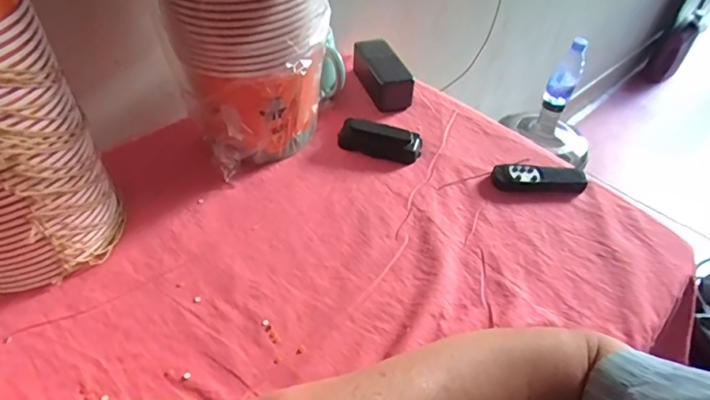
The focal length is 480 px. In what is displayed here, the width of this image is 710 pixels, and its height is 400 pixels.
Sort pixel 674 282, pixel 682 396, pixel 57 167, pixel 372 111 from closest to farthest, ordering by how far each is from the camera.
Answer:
pixel 682 396 → pixel 57 167 → pixel 674 282 → pixel 372 111

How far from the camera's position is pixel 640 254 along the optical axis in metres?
0.531

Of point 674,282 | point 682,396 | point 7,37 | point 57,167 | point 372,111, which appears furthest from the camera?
point 372,111

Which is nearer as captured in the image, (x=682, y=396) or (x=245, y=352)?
(x=682, y=396)

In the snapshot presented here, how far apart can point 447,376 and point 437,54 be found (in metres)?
0.835

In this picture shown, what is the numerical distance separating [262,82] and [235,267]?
0.194m

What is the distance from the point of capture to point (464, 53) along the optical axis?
954 mm

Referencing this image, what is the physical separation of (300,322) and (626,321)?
1.050ft

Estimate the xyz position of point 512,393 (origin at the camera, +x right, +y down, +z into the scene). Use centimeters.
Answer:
(10.3, 12.6, 31.3)

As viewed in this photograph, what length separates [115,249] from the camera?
1.637 feet

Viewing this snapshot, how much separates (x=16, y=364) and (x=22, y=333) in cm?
3.2

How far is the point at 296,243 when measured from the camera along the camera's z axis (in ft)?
1.691

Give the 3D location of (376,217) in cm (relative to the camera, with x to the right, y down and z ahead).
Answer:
(2.5, 2.0, 54.9)

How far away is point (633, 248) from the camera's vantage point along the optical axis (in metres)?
0.541

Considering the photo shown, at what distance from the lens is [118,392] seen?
395mm

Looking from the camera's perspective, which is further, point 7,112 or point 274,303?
point 274,303

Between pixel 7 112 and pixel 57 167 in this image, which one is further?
pixel 57 167

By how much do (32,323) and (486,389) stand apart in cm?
39.8

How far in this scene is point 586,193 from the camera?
597 mm

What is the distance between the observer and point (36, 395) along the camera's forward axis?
1.277ft

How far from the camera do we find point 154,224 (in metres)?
0.527

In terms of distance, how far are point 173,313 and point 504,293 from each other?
12.74 inches

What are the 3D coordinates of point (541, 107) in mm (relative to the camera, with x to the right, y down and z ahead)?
(504, -249, 1297)
